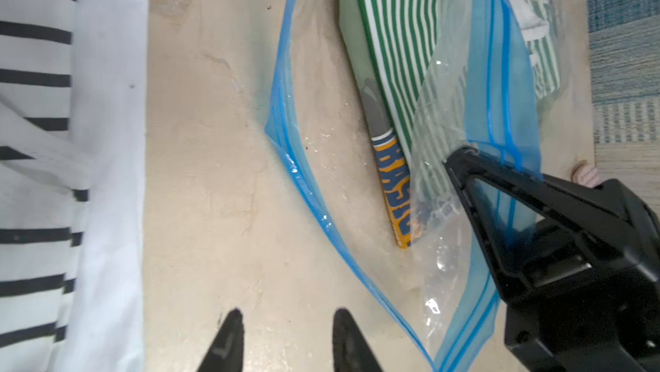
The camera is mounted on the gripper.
<question>Which way is the orange label @ x=394, y=199 from the gripper, left or right?
(A) left
(B) right</question>
<answer>(B)</answer>
